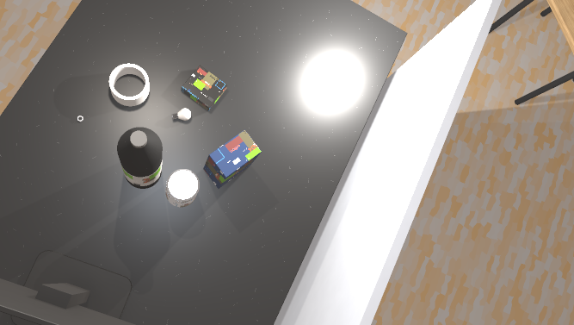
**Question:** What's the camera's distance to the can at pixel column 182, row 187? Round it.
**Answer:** Depth: 1.2 meters.

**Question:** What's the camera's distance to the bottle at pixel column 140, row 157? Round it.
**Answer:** Depth: 1.0 meters.

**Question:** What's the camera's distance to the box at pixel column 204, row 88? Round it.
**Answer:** Depth: 1.3 meters.

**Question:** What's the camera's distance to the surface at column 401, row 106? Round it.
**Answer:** Depth: 1.5 meters.

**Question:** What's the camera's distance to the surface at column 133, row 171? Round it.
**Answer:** Depth: 1.1 meters.

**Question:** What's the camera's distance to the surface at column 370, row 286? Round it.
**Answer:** Depth: 1.0 meters.

